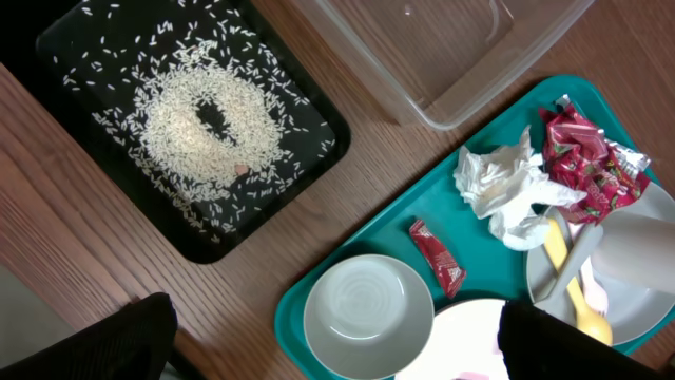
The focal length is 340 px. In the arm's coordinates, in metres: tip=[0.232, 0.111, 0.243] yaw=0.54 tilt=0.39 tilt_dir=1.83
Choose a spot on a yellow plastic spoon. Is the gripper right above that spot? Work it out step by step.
Yellow plastic spoon: pixel (589, 318)
Going straight down, the gripper lands at: (309, 204)
Offset right in the image: about 0.291 m
Offset up in the image: about -0.119 m
Image right, in the arm's axes = (cos(yaw), sin(yaw)) = (cos(0.54), sin(0.54)) = (0.858, 0.514)
Image up, in the arm's axes = (-sin(yaw), cos(yaw)) = (-0.514, 0.858)
Move = offset right * image right + offset up * image up = 0.291 * (0.858, 0.514) + (-0.119) * (-0.514, 0.858) = (0.311, 0.047) m
Goal = tip + move = (0.232, 0.111) + (0.311, 0.047) = (0.543, 0.158) m
Distance to move = sqrt(0.311^2 + 0.047^2) = 0.315 m
Lined up (within 0.02 m)? 0.315 >= 0.02, so no
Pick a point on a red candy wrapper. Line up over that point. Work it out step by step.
Red candy wrapper: pixel (450, 274)
Going straight down, the gripper lands at: (309, 204)
Offset right in the image: about 0.142 m
Offset up in the image: about -0.070 m
Image right, in the arm's axes = (cos(yaw), sin(yaw)) = (cos(0.54), sin(0.54)) = (0.858, 0.514)
Image up, in the arm's axes = (-sin(yaw), cos(yaw)) = (-0.514, 0.858)
Move = offset right * image right + offset up * image up = 0.142 * (0.858, 0.514) + (-0.070) * (-0.514, 0.858) = (0.158, 0.013) m
Goal = tip + move = (0.232, 0.111) + (0.158, 0.013) = (0.390, 0.124) m
Distance to move = sqrt(0.158^2 + 0.013^2) = 0.159 m
Lined up already (within 0.02 m)? 0.159 >= 0.02, so no
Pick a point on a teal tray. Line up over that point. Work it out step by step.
Teal tray: pixel (432, 202)
Going straight down, the gripper lands at: (309, 204)
Offset right in the image: about 0.126 m
Offset up in the image: about 0.002 m
Image right, in the arm's axes = (cos(yaw), sin(yaw)) = (cos(0.54), sin(0.54)) = (0.858, 0.514)
Image up, in the arm's axes = (-sin(yaw), cos(yaw)) = (-0.514, 0.858)
Move = offset right * image right + offset up * image up = 0.126 * (0.858, 0.514) + 0.002 * (-0.514, 0.858) = (0.107, 0.066) m
Goal = tip + move = (0.232, 0.111) + (0.107, 0.066) = (0.339, 0.177) m
Distance to move = sqrt(0.107^2 + 0.066^2) = 0.126 m
Lined up already (within 0.02 m)? 0.126 >= 0.02, so no
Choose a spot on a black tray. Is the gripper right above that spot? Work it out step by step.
Black tray: pixel (71, 107)
Going straight down, the gripper lands at: (309, 204)
Offset right in the image: about -0.220 m
Offset up in the image: about 0.092 m
Image right, in the arm's axes = (cos(yaw), sin(yaw)) = (cos(0.54), sin(0.54)) = (0.858, 0.514)
Image up, in the arm's axes = (-sin(yaw), cos(yaw)) = (-0.514, 0.858)
Move = offset right * image right + offset up * image up = -0.220 * (0.858, 0.514) + 0.092 * (-0.514, 0.858) = (-0.236, -0.034) m
Goal = tip + move = (0.232, 0.111) + (-0.236, -0.034) = (-0.004, 0.077) m
Distance to move = sqrt((-0.236)^2 + (-0.034)^2) = 0.238 m
Lined up (within 0.02 m)? 0.238 >= 0.02, so no
